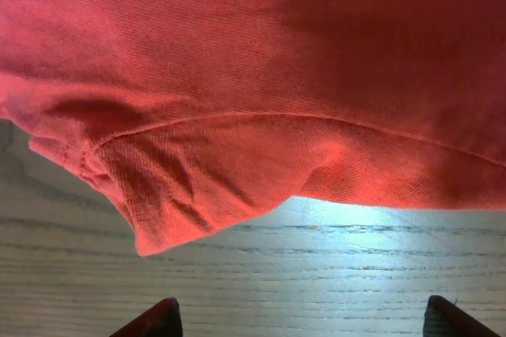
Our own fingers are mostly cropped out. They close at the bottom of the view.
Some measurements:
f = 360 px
### Should the TCP slide left or right to align with the red cloth at pixel [217, 105]? Reply in plain English.
From the hand's current position, the red cloth at pixel [217, 105] is to the left.

### Looking at this photo, what's the depth of the red cloth at pixel [217, 105]? Reply in plain English.
The scene depth at the red cloth at pixel [217, 105] is 10.9 centimeters.

### In the gripper's own frame, what's the up/down move from the current aim to the red cloth at pixel [217, 105]? Reply in plain English.
For the arm to point straight at the red cloth at pixel [217, 105], its up/down shift in the gripper's own frame is 5.1 centimeters up.

